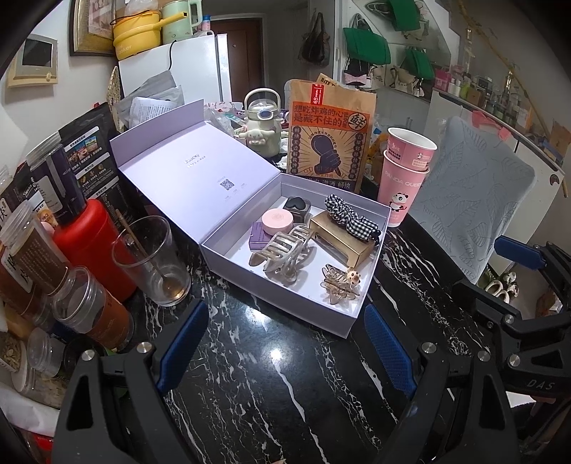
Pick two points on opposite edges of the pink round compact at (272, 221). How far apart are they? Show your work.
Actual size ≈ 5.1 cm
Endpoints: (261, 224), (293, 218)
Size in pixels = sqrt((293 - 261)^2 + (224 - 218)^2) = 33 px
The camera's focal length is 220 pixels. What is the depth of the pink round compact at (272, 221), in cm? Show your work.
Depth = focal length * actual size / size in pixels = 220 * 5.1 / 33 = 34.0 cm
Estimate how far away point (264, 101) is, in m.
0.48
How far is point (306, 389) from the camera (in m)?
0.21
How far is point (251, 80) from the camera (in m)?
3.00
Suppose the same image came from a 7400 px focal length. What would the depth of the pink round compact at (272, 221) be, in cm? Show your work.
Depth = focal length * actual size / size in pixels = 7400 * 5.1 / 33 = 1143.6 cm
